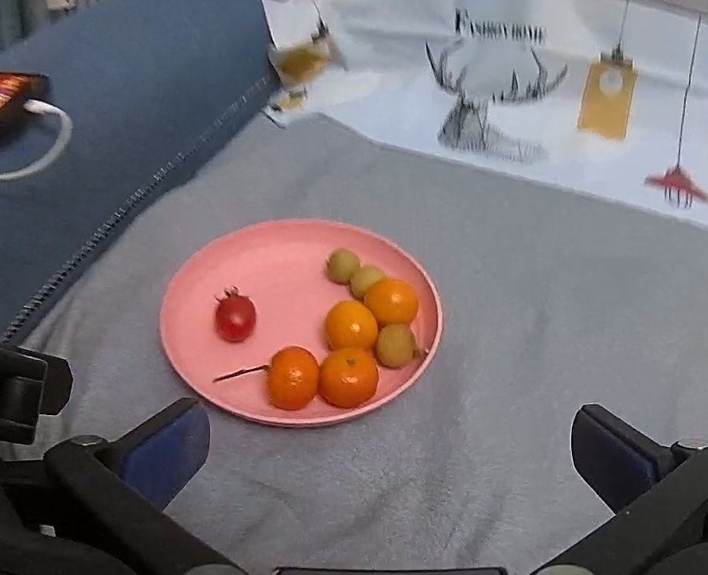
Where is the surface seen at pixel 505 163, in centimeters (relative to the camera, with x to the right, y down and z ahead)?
(16.0, -13.2, 61.1)

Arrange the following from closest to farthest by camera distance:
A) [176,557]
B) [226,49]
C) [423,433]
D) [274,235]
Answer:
[176,557] → [423,433] → [274,235] → [226,49]

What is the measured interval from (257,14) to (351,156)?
21.5 cm

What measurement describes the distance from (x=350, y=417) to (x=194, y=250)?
0.677 feet

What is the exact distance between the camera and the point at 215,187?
1.737 ft

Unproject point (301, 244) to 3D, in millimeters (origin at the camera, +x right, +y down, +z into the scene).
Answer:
(-44, -35, 488)

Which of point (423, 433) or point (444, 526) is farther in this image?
point (423, 433)

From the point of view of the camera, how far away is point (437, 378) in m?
0.404

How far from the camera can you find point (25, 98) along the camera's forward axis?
1.191 feet

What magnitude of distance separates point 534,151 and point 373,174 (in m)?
0.187

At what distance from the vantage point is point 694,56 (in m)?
0.596

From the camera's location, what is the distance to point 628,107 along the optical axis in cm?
64.2

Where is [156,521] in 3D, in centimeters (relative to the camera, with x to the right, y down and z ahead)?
(-2.6, 3.1, 7.1)

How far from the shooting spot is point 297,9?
0.655 meters

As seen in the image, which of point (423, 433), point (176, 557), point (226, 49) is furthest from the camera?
point (226, 49)

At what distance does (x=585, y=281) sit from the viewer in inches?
18.81

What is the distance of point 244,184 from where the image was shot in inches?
21.43

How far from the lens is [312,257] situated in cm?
48.3

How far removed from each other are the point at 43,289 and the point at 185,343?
0.390 ft

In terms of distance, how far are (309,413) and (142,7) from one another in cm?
45.6

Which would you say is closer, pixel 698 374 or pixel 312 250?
pixel 698 374

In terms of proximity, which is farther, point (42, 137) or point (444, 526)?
point (42, 137)

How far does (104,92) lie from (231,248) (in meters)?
0.171
